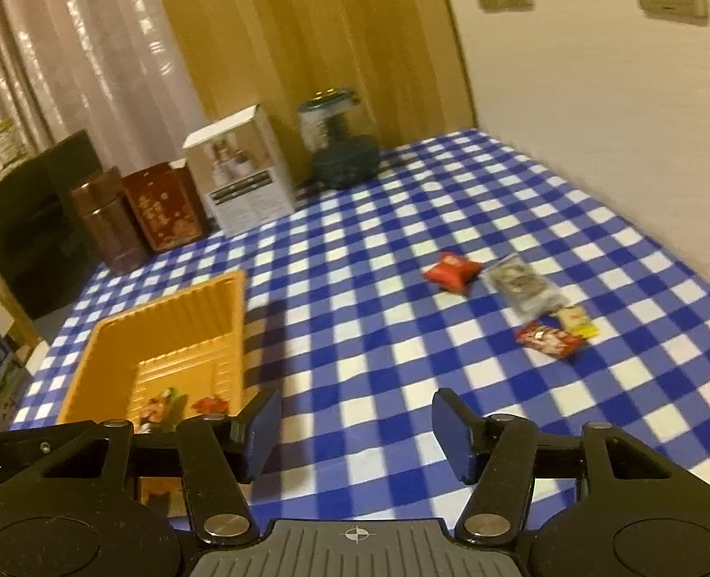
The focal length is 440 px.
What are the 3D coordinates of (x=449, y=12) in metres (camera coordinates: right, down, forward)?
(0.180, -0.529, 0.721)

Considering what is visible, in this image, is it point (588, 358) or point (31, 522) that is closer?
point (31, 522)

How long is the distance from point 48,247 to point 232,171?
59.7cm

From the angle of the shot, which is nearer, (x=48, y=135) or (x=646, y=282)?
(x=646, y=282)

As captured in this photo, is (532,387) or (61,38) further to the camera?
(61,38)

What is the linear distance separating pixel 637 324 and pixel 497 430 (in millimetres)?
324

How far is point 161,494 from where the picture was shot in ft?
1.10

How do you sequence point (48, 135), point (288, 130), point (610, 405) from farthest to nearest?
point (48, 135), point (288, 130), point (610, 405)

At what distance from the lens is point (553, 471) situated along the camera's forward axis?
8.2 centimetres

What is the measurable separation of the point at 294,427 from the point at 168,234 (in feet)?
1.80

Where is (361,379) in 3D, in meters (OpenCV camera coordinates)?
(0.006, 0.081, 0.391)

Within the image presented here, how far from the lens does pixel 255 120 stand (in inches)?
26.03

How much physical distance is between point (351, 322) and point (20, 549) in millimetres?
427

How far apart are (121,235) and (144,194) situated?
0.09m

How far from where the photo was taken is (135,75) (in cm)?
140.4

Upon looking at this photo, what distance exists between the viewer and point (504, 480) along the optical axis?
0.07 metres

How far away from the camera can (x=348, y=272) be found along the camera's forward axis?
0.55 m

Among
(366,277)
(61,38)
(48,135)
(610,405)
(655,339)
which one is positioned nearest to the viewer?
(610,405)

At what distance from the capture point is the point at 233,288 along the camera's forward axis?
49.5 centimetres

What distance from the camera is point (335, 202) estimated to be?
28.84 inches

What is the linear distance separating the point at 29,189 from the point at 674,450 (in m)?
1.19

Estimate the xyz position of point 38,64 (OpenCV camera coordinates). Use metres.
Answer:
(-1.246, -0.886, 1.255)

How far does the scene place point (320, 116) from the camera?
69.8 centimetres
